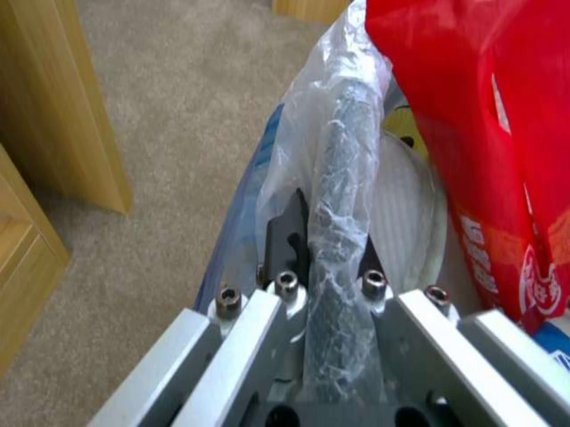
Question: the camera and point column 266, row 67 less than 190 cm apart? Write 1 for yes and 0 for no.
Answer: 1

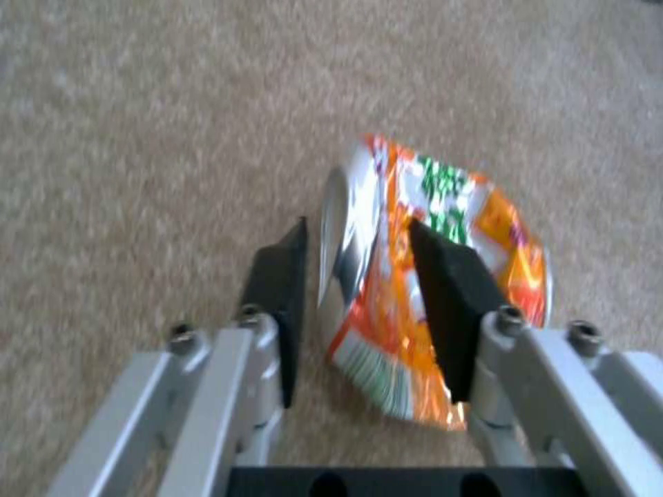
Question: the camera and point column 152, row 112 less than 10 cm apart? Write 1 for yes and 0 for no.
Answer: 0

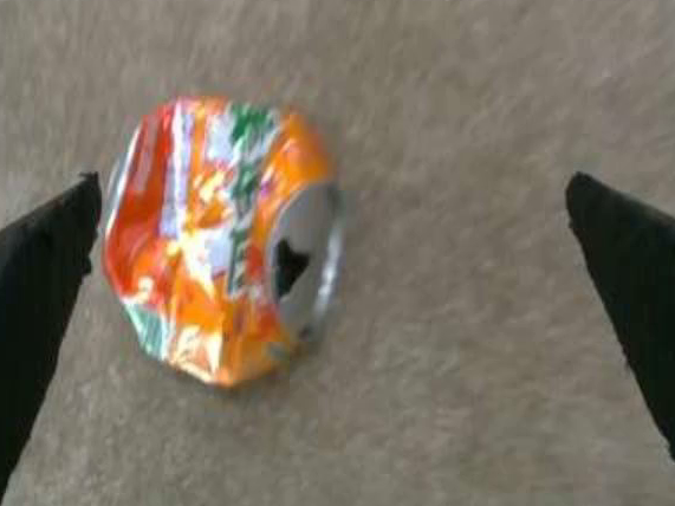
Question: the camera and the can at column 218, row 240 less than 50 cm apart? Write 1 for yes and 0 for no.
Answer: 1

